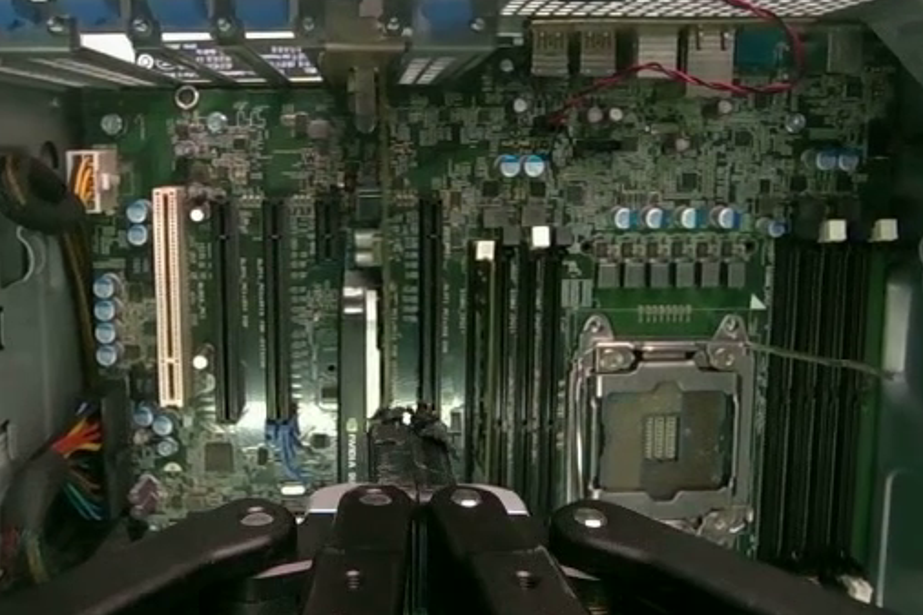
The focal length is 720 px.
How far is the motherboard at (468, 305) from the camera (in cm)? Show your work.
Real size ≈ 27.3 cm
Edge pixels: (95, 326), (775, 289)
Apparent size = √((775 - 95)² + (326 - 289)²) = 681 px
Distance from the camera = focal length · real size / apparent size = 720 · 27.3 / 681 = 28.9 cm
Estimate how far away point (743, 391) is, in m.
0.29
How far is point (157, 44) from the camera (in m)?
0.18
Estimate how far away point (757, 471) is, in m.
0.30
